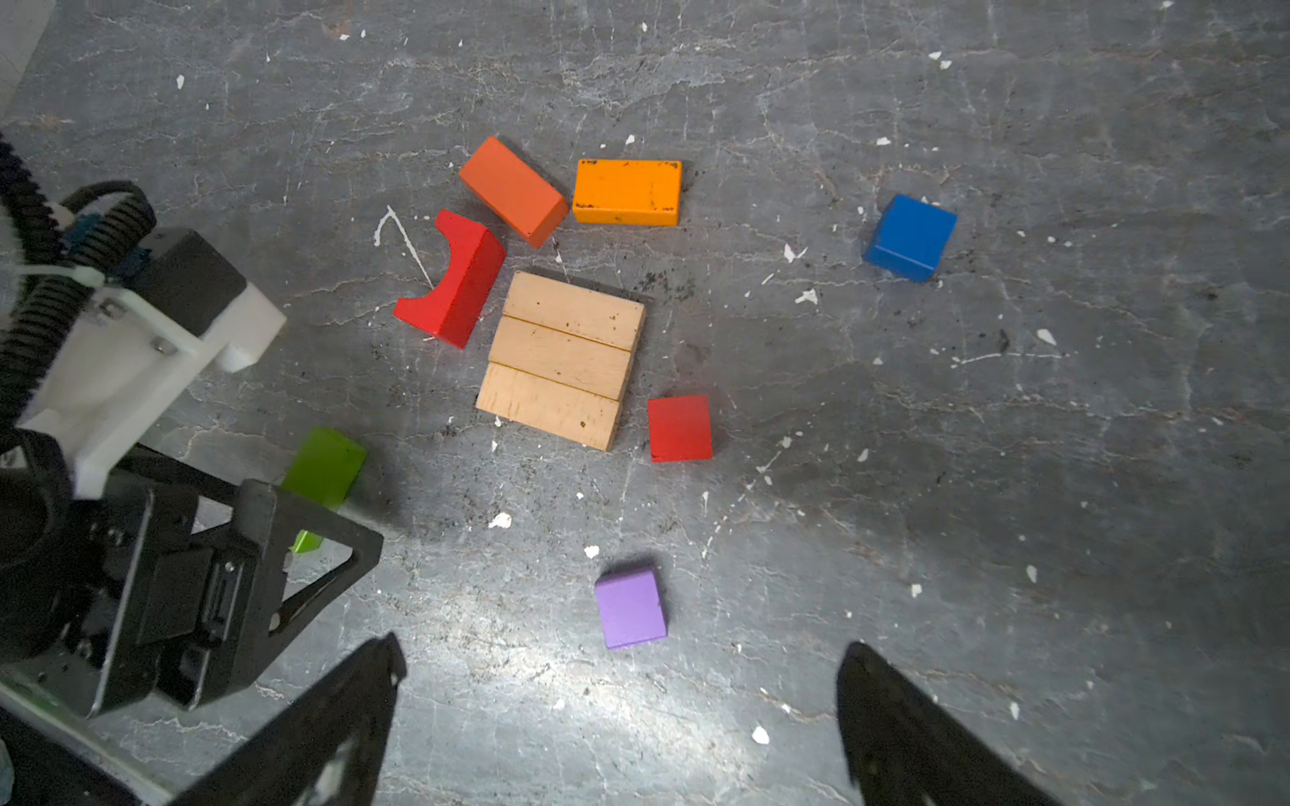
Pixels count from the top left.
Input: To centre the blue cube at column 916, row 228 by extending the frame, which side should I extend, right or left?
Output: Right.
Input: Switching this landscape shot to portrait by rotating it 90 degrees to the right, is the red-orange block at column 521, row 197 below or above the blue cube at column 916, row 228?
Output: Above.
